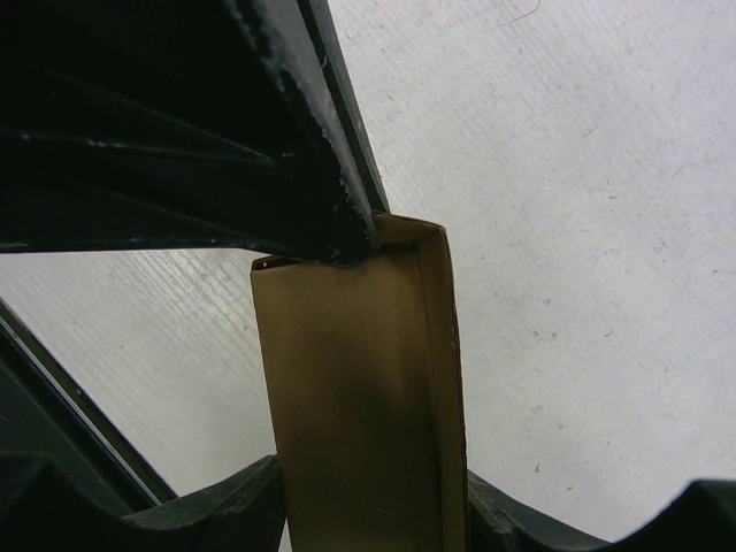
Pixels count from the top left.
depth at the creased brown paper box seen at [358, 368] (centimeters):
12
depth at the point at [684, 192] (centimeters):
24
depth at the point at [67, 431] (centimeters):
22
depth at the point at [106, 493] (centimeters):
22
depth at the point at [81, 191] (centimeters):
7
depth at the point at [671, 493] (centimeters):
24
